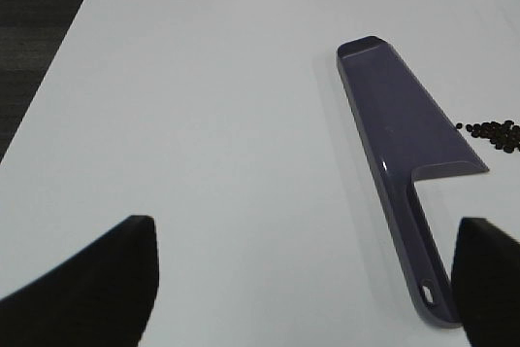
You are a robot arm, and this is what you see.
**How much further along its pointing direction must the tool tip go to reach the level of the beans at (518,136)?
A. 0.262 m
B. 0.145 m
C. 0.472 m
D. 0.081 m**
A

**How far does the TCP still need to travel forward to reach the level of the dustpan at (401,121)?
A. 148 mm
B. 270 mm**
B

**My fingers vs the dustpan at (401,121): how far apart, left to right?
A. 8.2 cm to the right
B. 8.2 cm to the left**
A

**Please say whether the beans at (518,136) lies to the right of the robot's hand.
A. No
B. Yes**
B

